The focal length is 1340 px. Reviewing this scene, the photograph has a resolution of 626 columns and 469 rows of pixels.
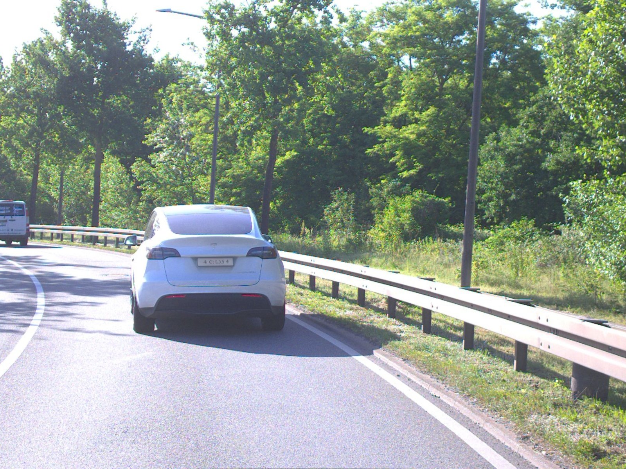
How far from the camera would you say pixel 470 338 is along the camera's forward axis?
15.3m

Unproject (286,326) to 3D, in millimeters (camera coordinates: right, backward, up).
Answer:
(-332, -16577, -1134)

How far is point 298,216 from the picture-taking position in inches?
2400

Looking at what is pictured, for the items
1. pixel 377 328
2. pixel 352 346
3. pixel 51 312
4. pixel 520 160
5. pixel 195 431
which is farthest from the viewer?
pixel 520 160

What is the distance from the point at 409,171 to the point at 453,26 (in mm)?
8230

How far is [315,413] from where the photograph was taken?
1002cm

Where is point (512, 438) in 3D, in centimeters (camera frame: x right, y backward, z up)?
(131, -885, -134)

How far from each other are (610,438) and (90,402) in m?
4.32

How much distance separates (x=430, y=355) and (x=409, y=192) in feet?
140

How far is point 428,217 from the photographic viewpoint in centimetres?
4962

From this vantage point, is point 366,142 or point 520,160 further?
point 366,142

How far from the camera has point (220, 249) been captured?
15783mm

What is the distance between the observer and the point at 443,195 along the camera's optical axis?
164ft

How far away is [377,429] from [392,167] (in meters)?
53.1

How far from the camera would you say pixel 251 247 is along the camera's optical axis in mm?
15853

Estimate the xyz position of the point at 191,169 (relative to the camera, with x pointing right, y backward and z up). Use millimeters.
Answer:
(-6170, -68107, 3271)

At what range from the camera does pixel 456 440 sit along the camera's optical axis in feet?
29.1

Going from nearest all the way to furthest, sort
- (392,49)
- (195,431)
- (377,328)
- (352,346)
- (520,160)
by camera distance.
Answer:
(195,431) → (352,346) → (377,328) → (520,160) → (392,49)

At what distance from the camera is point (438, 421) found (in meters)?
9.68

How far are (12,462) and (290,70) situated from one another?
23.7 m

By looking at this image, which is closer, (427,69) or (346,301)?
(346,301)

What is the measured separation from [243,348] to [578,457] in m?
7.30

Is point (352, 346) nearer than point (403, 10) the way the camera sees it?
Yes
